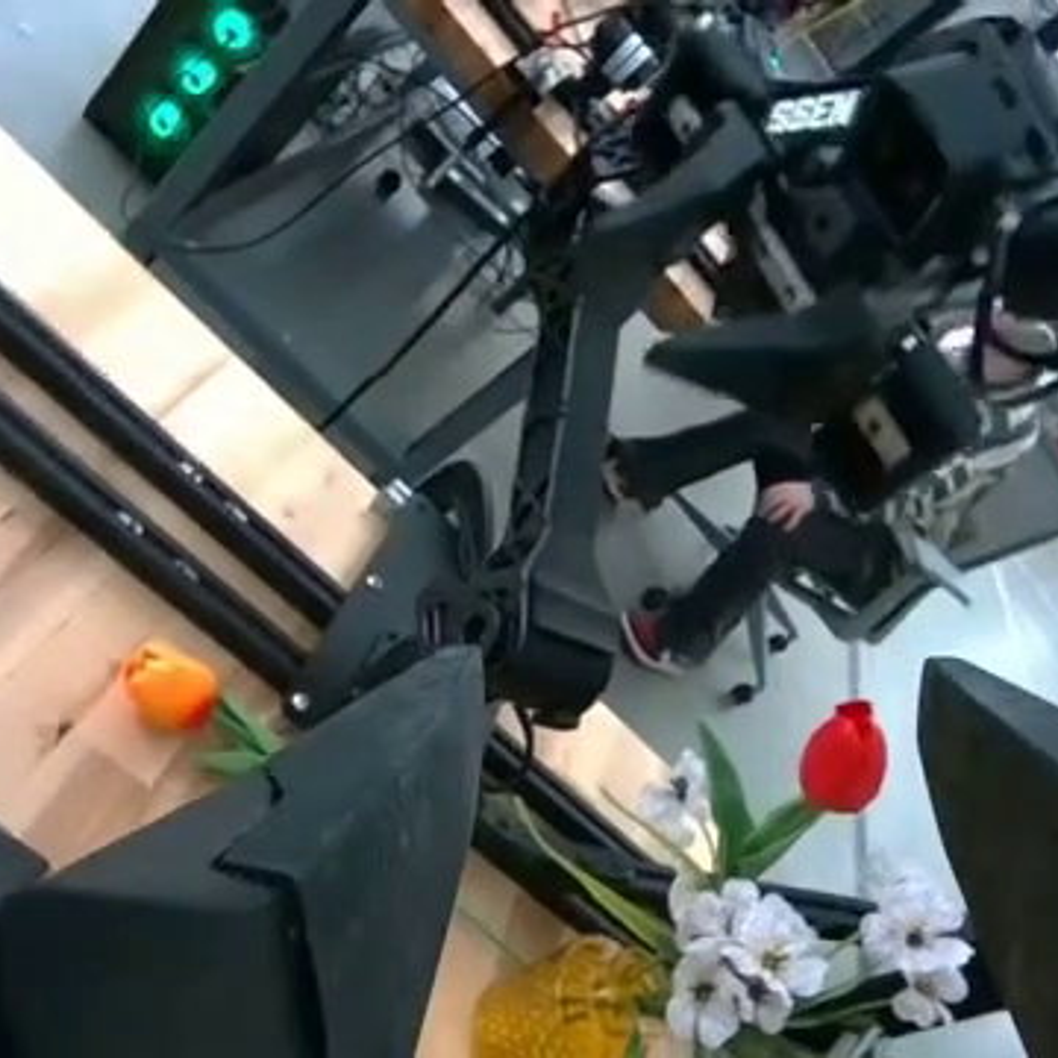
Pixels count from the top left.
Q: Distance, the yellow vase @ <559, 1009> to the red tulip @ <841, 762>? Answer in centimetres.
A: 24.7
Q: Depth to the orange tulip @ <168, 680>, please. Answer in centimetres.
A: 44.9
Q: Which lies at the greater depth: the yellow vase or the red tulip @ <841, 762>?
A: yellow vase
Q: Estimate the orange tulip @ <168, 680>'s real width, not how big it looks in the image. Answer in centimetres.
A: 4.6
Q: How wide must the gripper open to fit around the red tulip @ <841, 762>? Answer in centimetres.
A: 3.0
